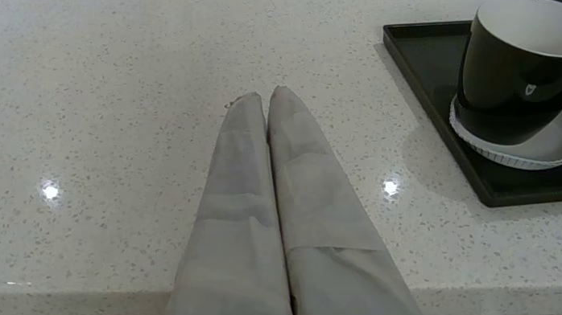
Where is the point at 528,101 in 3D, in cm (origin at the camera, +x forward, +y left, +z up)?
(41.2, -18.2, 4.2)

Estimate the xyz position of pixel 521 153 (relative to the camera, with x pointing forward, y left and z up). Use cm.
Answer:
(44.2, -19.0, 0.3)

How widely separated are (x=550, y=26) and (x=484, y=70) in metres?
0.07

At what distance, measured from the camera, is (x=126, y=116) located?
452mm

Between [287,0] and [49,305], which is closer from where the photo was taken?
[49,305]

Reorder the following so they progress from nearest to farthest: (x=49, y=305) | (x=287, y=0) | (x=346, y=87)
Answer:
(x=49, y=305) < (x=346, y=87) < (x=287, y=0)

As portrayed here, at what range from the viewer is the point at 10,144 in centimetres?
41.5

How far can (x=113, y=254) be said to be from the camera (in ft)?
1.15

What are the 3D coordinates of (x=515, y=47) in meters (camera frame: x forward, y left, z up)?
(0.386, -0.163, 0.078)

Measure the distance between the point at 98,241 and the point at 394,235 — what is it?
21.0 centimetres

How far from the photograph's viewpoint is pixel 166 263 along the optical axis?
34.9 centimetres

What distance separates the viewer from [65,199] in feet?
1.24

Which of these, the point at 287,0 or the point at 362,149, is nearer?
the point at 362,149

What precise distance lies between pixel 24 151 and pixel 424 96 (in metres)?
0.35

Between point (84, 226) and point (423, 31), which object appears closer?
point (84, 226)

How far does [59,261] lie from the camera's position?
34.1cm

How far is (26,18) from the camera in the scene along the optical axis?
0.56m

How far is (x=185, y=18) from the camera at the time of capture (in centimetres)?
58.8

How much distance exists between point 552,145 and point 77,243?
382 mm

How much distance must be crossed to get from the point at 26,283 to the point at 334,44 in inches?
15.10

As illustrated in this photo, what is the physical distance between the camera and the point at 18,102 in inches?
17.83

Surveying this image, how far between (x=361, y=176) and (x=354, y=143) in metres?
0.04

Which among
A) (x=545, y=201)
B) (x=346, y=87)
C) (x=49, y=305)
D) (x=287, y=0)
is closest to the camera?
(x=49, y=305)
